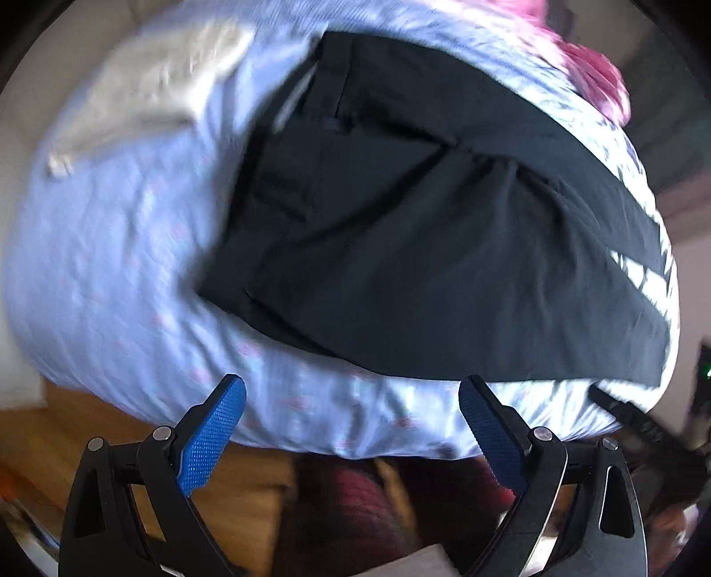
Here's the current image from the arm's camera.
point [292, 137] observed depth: 7.8 inches.
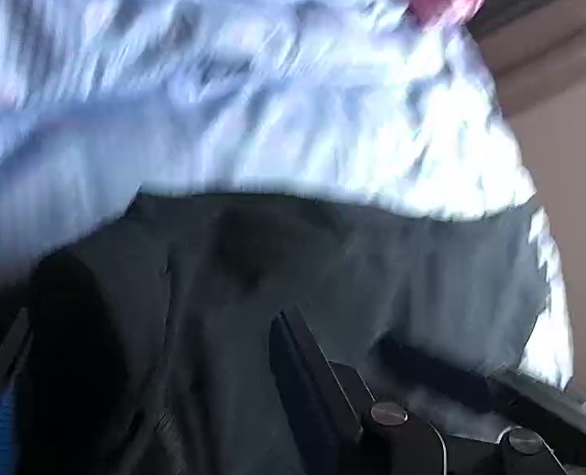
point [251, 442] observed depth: 8.0 inches.
